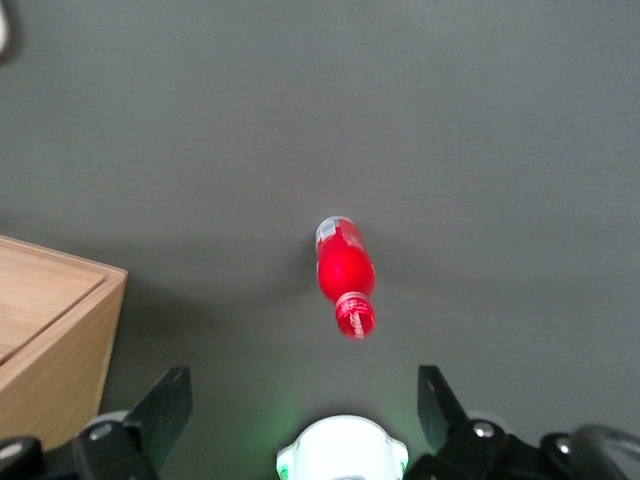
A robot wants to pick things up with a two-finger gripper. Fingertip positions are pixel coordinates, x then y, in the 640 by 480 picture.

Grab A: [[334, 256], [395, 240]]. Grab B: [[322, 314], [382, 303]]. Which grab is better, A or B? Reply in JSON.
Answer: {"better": "B", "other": "misses"}

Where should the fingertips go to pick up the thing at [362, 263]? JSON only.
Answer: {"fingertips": [[304, 303], [397, 299]]}

